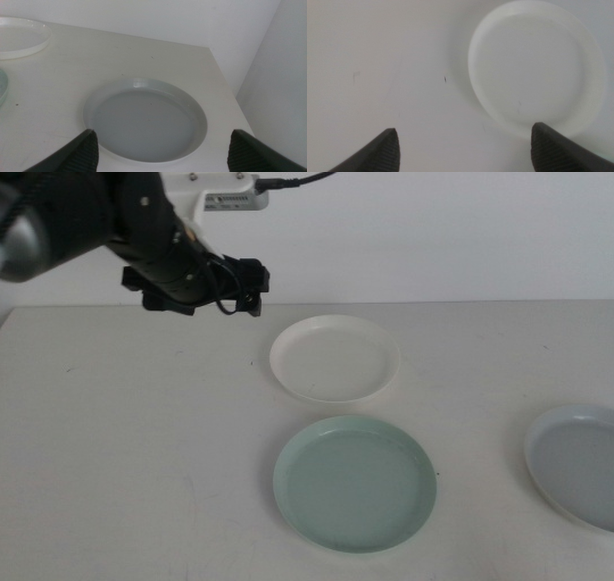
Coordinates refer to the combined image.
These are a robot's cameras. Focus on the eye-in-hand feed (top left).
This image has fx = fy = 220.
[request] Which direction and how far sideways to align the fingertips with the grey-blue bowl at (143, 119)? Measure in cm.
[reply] 2.3cm left
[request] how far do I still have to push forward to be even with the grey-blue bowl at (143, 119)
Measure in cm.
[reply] about 20.1cm
